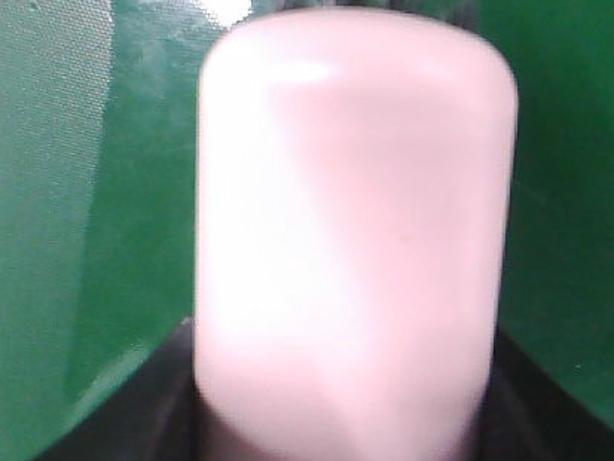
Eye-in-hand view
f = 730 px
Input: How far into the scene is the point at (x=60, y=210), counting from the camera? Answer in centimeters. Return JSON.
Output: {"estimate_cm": 24.0}
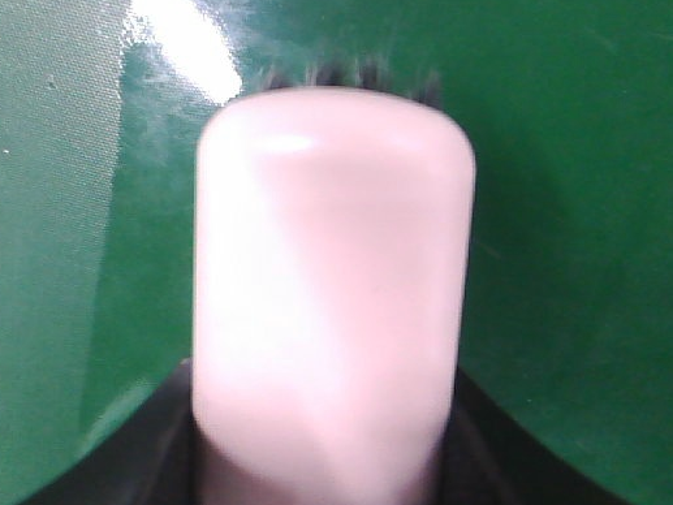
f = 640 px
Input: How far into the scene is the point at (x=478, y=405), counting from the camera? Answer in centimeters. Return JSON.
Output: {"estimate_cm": 10.6}
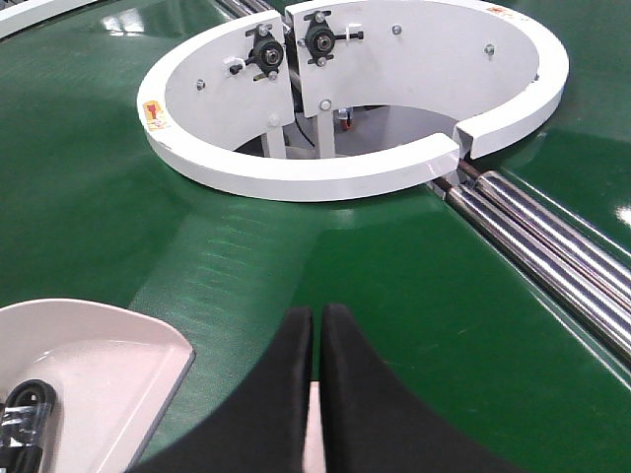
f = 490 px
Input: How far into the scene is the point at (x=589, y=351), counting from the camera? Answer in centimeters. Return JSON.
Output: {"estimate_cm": 39.6}
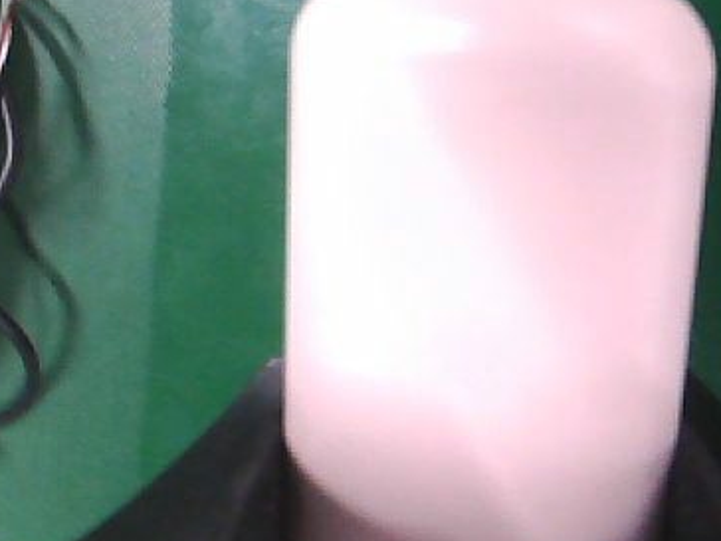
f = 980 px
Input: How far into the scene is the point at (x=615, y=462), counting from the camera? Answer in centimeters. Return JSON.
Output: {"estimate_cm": 9.5}
